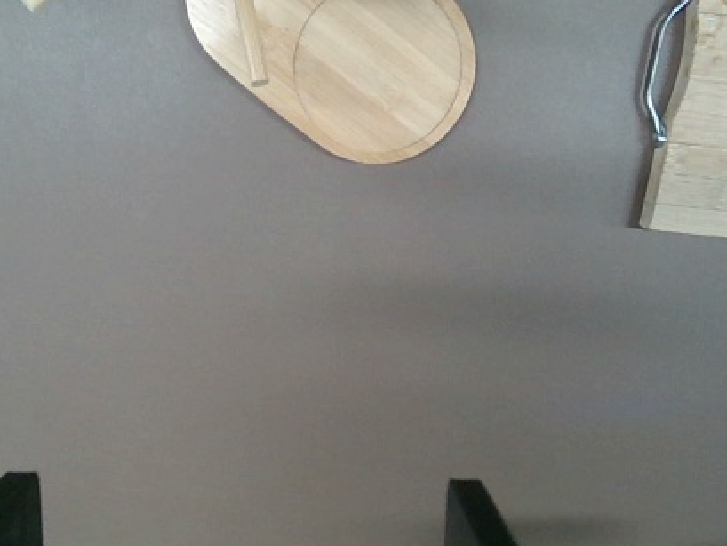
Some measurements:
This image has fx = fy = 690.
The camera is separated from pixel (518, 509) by 59.7 centimeters.
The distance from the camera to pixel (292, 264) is 52.6 centimeters.
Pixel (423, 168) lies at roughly 52.0 centimeters from the camera.
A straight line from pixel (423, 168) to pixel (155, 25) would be 22.1 centimeters long.
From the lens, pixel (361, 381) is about 55.5 centimeters away.
